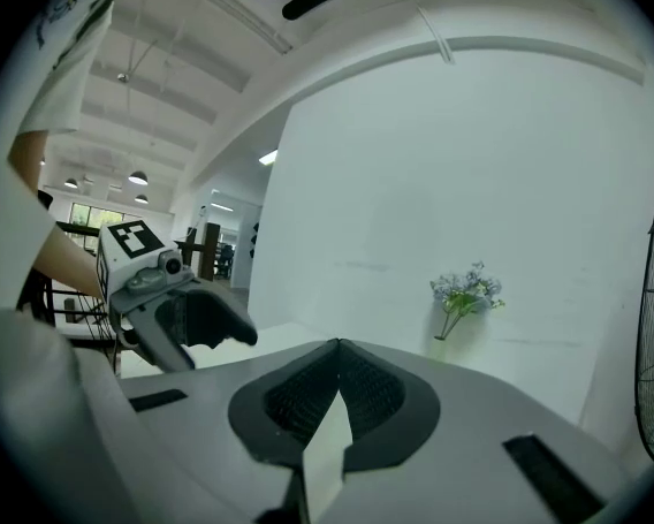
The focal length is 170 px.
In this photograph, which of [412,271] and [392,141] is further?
[392,141]

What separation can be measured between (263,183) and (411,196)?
14.874 feet

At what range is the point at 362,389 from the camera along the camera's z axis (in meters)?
0.081

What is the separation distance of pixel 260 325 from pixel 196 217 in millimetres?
4355

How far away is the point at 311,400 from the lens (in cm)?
7.8

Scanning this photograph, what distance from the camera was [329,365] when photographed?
9.5 centimetres

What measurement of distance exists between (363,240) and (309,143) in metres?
0.683

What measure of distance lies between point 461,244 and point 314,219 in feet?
1.846

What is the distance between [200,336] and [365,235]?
53.1cm

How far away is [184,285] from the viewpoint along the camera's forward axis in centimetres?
16.9

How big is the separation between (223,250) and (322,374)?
5379 millimetres

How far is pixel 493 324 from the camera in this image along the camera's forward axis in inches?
12.85

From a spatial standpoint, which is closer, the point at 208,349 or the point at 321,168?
the point at 208,349

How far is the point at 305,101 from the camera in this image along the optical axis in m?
0.980

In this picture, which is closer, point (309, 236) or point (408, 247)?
point (408, 247)

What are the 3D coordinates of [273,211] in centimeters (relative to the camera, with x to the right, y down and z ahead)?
(-30.6, -28.6, 94.9)

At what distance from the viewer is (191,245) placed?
1.687m

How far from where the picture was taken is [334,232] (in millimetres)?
668

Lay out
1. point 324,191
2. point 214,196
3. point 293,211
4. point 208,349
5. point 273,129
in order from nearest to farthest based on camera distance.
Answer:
1. point 208,349
2. point 324,191
3. point 293,211
4. point 273,129
5. point 214,196

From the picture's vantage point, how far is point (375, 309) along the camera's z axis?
0.534 m

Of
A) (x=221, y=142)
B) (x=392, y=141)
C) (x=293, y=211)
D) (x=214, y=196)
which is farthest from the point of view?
(x=214, y=196)

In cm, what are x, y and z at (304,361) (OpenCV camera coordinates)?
(-1.2, 5.1, 8.2)

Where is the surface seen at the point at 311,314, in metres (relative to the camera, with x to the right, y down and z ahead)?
(-0.064, 0.215, 0.691)
